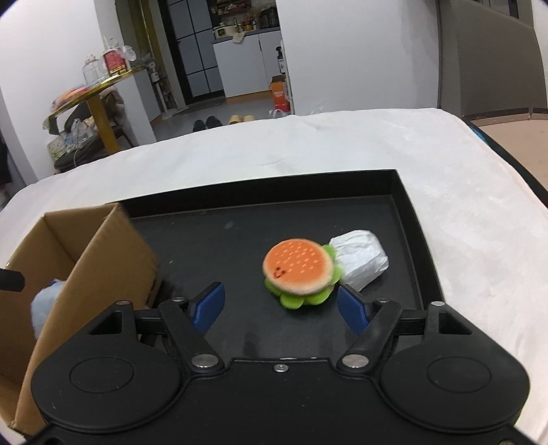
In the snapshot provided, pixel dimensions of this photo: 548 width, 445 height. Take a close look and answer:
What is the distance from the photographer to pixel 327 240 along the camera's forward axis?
0.248 metres

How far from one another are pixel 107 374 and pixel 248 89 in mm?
2875

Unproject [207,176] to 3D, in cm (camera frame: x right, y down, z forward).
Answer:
(-12.4, -8.5, 42.0)

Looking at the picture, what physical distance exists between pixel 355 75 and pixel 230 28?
1.727m

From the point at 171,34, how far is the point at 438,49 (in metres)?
3.037

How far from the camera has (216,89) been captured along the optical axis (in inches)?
115.28

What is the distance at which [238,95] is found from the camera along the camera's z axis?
2.525 metres

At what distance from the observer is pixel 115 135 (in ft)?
4.548

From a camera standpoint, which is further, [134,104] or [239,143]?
[134,104]

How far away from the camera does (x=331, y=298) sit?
201 millimetres

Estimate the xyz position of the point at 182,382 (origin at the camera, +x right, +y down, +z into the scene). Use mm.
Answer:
(-23, 36, 48)

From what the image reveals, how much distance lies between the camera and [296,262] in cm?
19.4

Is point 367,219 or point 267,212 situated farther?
point 267,212

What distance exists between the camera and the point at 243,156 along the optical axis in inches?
17.70

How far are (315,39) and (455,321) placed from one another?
1.504 metres

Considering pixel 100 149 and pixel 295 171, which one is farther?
pixel 100 149

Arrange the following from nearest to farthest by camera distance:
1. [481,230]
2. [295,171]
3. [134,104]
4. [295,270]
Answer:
[295,270] < [481,230] < [295,171] < [134,104]

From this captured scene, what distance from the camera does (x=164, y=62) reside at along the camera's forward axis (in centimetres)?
259.1

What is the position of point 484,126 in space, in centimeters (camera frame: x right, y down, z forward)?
(43.8, -21.2, 38.5)

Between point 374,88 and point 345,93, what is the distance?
0.182 metres

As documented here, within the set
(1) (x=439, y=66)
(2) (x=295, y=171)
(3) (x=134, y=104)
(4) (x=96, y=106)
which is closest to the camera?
(2) (x=295, y=171)

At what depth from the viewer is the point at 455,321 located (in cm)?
7.1

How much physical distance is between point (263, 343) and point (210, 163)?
36.5 cm
